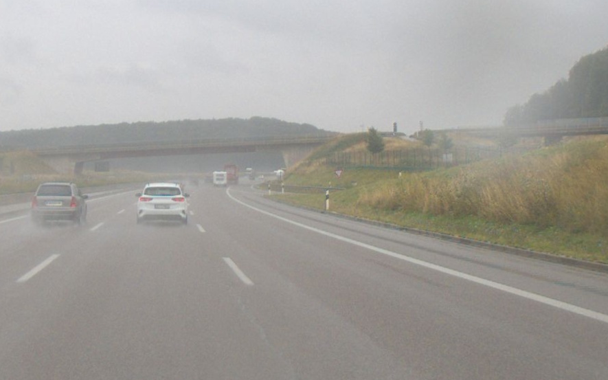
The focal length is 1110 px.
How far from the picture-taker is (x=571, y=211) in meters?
33.1

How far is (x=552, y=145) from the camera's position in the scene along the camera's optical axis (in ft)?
147

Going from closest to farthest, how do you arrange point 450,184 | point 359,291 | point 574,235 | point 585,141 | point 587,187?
point 359,291, point 574,235, point 587,187, point 585,141, point 450,184

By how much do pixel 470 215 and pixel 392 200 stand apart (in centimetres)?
1628

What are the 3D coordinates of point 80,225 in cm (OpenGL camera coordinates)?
(-723, -110, -3534)

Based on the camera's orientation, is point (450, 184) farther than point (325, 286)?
Yes

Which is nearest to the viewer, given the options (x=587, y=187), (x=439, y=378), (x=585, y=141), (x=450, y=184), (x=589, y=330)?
(x=439, y=378)

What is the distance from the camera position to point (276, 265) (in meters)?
20.7

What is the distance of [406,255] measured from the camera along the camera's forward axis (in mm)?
24299

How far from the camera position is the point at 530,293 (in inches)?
638

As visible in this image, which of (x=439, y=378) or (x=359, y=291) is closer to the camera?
(x=439, y=378)

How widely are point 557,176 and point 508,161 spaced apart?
4.57 m

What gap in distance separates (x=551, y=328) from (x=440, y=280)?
6.05 m

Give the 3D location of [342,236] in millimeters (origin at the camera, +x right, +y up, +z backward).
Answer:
(1075, -1266, -32240)

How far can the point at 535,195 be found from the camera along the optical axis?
3634 centimetres

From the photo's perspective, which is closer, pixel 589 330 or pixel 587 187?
pixel 589 330

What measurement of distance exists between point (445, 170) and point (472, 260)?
112 ft

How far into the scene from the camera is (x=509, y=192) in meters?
39.7

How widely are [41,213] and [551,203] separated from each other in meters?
15.8

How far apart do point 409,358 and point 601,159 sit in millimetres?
26986

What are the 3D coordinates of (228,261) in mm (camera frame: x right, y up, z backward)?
(-1469, -1329, -21537)

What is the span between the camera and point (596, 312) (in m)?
14.0

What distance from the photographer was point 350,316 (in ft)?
43.6
